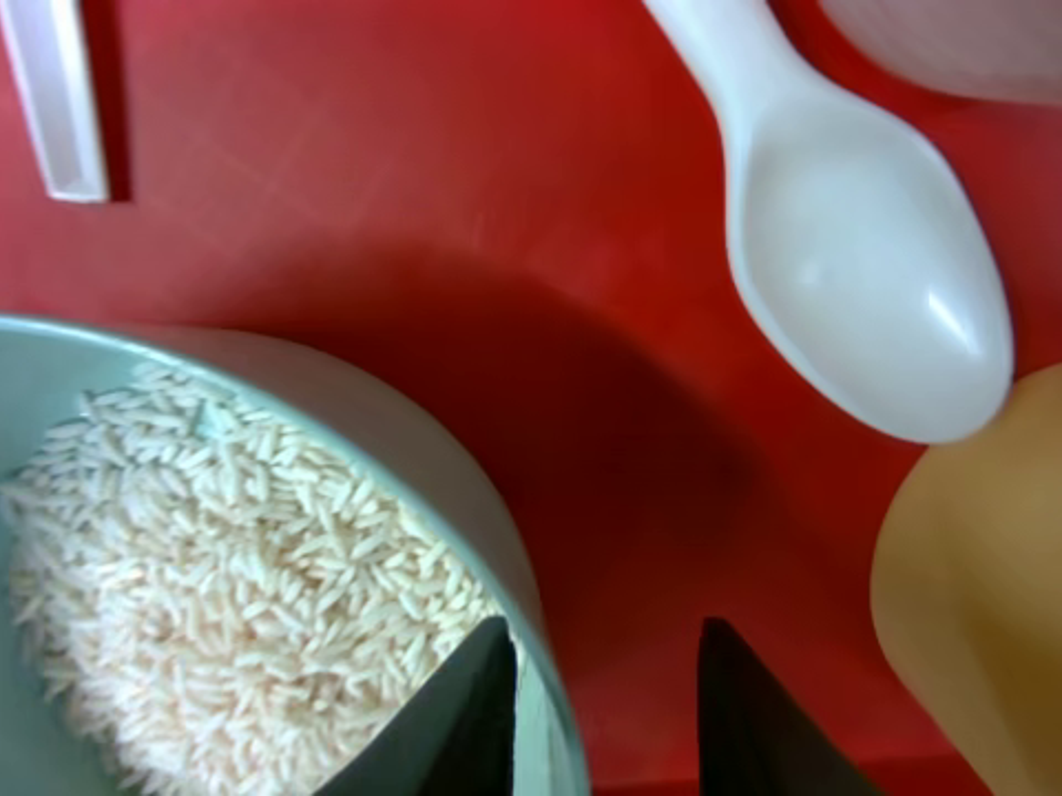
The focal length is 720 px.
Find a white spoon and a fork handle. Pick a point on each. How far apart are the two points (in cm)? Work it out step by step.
White spoon: at (866, 266), depth ≈ 10.1 cm
Fork handle: at (58, 100), depth ≈ 10.0 cm
Offset in the image plane ≈ 11.6 cm
Depth offset = 10.1 − 10.0 = 0.1 cm
Total distance = √(offset in the image plane² + depth offset²) = √(11.6² + 0.1²) = 11.6 cm
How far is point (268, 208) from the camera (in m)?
0.109
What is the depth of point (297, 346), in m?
0.112
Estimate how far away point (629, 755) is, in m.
0.138
